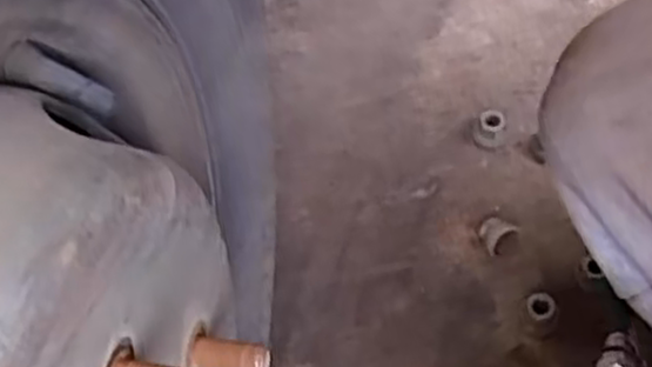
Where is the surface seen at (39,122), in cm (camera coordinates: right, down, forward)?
(-8.7, -1.8, 27.2)

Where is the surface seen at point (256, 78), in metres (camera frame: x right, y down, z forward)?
(-0.034, -0.052, 0.441)

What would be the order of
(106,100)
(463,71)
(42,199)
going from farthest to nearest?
1. (463,71)
2. (106,100)
3. (42,199)

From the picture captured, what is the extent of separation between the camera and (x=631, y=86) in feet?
1.35

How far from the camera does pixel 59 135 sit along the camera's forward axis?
0.27m

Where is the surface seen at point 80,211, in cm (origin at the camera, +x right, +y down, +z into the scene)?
(-6.5, 0.7, 23.9)

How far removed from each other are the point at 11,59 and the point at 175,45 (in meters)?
0.08

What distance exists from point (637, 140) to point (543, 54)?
1.504ft

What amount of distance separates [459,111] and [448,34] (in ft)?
0.32

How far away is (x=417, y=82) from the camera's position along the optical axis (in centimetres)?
85.3

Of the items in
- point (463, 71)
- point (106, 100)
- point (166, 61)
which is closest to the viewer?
point (106, 100)

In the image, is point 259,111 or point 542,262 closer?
point 259,111

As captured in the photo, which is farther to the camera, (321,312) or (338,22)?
(338,22)

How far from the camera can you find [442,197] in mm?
780

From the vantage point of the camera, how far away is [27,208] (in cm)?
23.0

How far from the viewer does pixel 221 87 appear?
0.42m

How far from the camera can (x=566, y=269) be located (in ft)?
2.36

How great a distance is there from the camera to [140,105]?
36.6 cm

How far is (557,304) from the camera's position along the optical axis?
699mm

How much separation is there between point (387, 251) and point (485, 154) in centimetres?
13.2

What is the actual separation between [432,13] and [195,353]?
24.83 inches

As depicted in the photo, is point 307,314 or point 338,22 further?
point 338,22

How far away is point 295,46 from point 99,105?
0.59 meters
